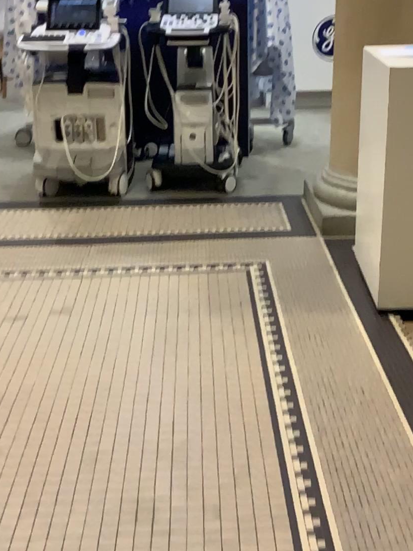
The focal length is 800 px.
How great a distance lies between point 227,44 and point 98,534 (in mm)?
3335

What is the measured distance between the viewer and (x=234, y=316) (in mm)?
3296

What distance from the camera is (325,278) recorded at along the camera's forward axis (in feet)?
11.9

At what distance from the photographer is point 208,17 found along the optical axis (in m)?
4.62

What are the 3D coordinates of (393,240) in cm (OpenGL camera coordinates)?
(72, 13, -309)

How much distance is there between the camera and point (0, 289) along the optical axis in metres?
3.61

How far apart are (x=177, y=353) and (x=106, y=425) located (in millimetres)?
527

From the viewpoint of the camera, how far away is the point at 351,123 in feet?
13.4

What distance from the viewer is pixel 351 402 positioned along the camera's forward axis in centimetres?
264

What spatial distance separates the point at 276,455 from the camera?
238 centimetres

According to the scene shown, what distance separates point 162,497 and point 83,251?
199 cm

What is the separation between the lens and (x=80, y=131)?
4.80m

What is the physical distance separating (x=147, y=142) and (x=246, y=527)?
3.20 metres

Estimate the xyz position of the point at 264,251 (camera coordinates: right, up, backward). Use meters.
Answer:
(0.29, 0.12, -3.94)

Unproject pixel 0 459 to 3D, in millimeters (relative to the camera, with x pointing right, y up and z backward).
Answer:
(-600, -534, -2398)

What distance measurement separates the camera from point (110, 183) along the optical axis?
4.78m
